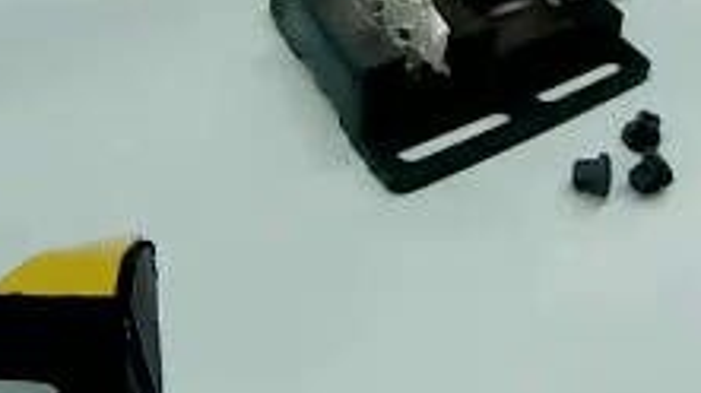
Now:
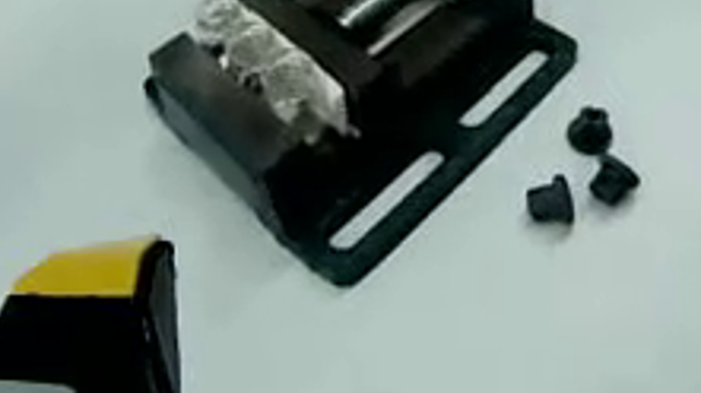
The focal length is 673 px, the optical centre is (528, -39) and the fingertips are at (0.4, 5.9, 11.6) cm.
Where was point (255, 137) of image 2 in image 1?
[366, 44]
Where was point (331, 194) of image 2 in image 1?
[407, 123]
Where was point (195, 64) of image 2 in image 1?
out of view
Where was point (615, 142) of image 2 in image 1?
[661, 145]
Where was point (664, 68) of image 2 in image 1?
out of view
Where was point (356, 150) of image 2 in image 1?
[440, 89]
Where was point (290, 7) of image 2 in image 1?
out of view
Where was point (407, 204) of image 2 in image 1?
[470, 144]
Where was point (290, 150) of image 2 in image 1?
[394, 60]
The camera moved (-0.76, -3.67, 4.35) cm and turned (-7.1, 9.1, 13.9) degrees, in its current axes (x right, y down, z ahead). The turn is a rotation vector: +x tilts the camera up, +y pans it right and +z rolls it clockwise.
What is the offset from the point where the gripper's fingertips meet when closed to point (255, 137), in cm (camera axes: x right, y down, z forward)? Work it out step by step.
Match in image 1: (366, 44)
Lens distortion: too large to triangulate
Estimated depth ≈ 20.0 cm
Right of the camera ≈ -8.9 cm
Down from the camera ≈ 5.7 cm
Offset = (right, down, depth) − fingertips = (-8.9, 5.7, 20.0) − (0.4, 5.9, 11.6) = (-9.3, -0.2, 8.4) cm
Would the fingertips close on that exact spot? no
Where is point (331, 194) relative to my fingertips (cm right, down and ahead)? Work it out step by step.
Match in image 1: (407, 123)
Lens distortion: too large to triangulate
Estimated depth ≈ 22.1 cm
Right of the camera ≈ -7.0 cm
Down from the camera ≈ 8.3 cm
Offset = (right, down, depth) − fingertips = (-7.0, 8.3, 22.1) − (0.4, 5.9, 11.6) = (-7.4, 2.4, 10.5) cm
Would the fingertips close on that exact spot? no
